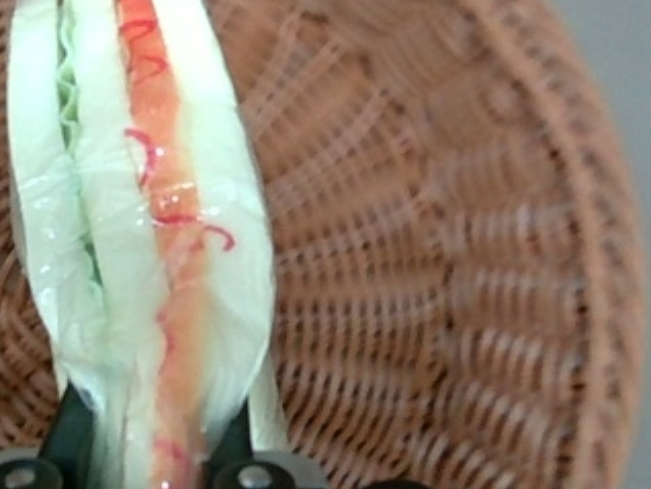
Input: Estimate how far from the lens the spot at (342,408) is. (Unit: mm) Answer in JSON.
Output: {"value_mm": 255}
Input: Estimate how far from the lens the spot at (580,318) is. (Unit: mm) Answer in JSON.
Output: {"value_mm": 219}
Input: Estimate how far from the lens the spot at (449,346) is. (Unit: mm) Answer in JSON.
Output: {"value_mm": 259}
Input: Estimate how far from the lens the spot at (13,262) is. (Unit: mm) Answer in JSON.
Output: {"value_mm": 231}
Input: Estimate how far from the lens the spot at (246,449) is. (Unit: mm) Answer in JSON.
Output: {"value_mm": 134}
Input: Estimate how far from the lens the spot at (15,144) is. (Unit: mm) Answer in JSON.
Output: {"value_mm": 150}
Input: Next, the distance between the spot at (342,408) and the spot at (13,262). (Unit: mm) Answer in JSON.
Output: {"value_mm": 111}
